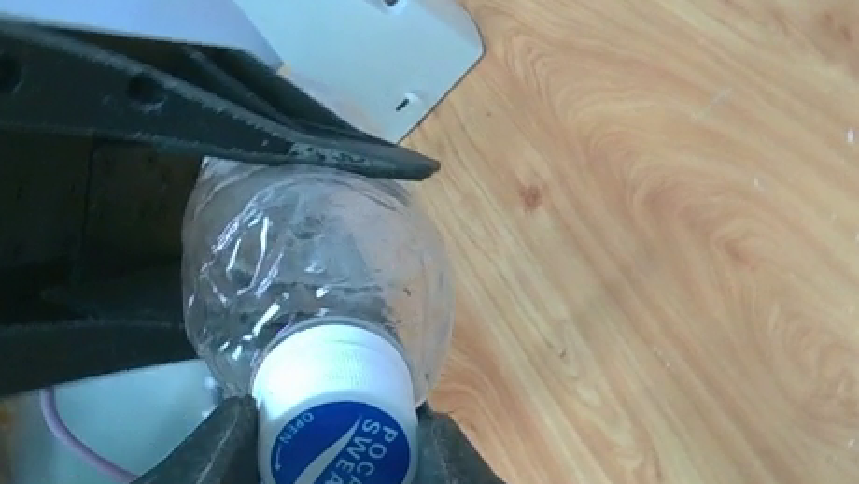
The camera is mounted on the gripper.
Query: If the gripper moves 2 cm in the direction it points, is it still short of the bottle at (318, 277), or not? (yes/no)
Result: yes
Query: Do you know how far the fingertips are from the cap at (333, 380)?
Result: 1.3 cm
